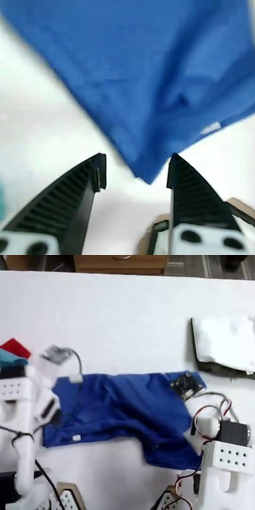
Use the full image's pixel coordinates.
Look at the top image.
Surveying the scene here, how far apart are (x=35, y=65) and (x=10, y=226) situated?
0.104m

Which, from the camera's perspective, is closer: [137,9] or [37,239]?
[37,239]

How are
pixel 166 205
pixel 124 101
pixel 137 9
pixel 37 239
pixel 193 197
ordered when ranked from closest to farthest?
pixel 37 239
pixel 193 197
pixel 137 9
pixel 124 101
pixel 166 205

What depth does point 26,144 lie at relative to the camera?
0.176 m

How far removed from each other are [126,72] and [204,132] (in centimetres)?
7.4

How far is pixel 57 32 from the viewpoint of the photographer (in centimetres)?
14.2

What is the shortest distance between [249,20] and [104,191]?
0.159m

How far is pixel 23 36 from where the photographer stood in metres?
0.142

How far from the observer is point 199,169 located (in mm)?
196

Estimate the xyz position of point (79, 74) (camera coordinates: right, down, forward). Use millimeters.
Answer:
(-31, -34, 154)

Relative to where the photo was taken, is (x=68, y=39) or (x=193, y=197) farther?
(x=68, y=39)

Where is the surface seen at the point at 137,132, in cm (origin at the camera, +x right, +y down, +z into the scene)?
(0.7, 0.4, 17.7)

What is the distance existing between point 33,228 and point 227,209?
0.224ft

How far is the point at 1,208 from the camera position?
18.5cm

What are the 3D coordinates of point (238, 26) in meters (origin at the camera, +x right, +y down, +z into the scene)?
(0.067, -0.061, 0.149)

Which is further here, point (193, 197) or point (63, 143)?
point (63, 143)

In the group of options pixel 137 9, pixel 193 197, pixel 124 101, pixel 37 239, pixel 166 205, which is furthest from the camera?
pixel 166 205

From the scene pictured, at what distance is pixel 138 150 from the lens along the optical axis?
0.183 m

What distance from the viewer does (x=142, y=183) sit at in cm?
20.0

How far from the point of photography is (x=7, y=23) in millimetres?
138

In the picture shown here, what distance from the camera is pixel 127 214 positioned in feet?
0.703

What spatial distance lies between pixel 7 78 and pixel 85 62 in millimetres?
52

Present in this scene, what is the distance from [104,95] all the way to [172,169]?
69 mm
